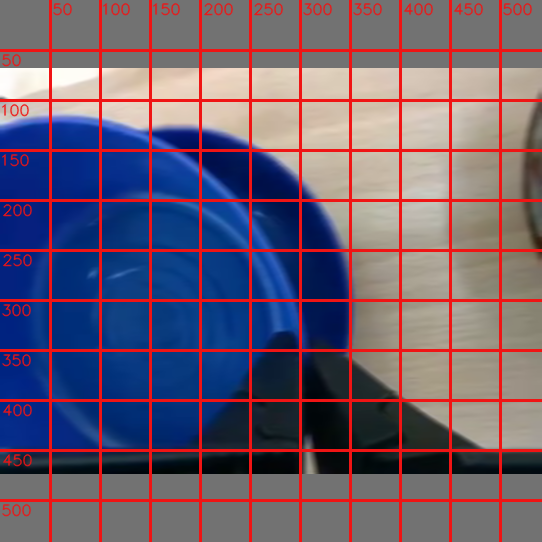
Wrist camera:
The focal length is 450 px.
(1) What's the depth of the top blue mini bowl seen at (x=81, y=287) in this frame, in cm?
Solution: 14.9
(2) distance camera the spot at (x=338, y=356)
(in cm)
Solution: 9.3
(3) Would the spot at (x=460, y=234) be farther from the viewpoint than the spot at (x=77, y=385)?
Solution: Yes
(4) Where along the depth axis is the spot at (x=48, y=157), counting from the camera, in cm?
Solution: 12.0
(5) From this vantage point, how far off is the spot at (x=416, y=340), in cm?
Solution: 18.5
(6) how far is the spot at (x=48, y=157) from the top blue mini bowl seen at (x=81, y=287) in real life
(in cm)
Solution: 4.6
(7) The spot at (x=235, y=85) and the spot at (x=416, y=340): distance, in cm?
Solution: 13.7
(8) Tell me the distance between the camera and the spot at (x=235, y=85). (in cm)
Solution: 20.4
